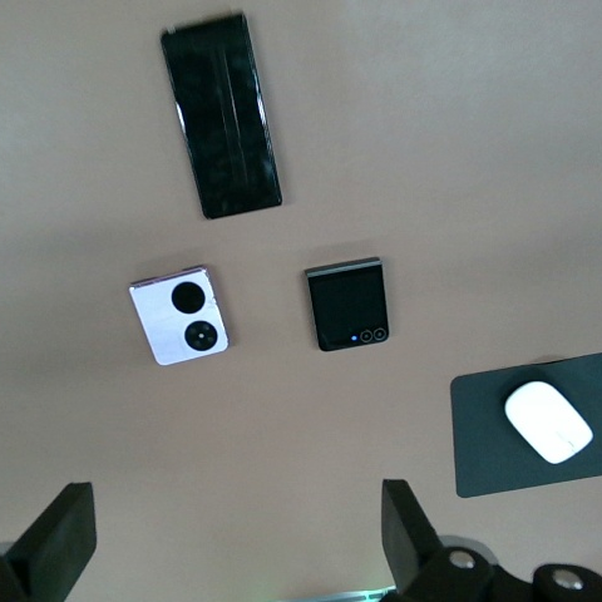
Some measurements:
What's the left-right separation from the fingertips to the long black glossy slab phone near (x=210, y=53)?
[A] 40 millimetres right
[B] 40 millimetres left
Answer: [B] 40 millimetres left
vertical offset, wrist-cam image, gripper line to the long black glossy slab phone near (x=210, y=53)
[A] 247 millimetres up
[B] 247 millimetres down
Answer: [A] 247 millimetres up
Along the gripper's pointing direction, how far is the fingertip plane from the long black glossy slab phone near (x=210, y=53)?
[A] 251 millimetres
[B] 169 millimetres
[C] 113 millimetres
Answer: [A] 251 millimetres
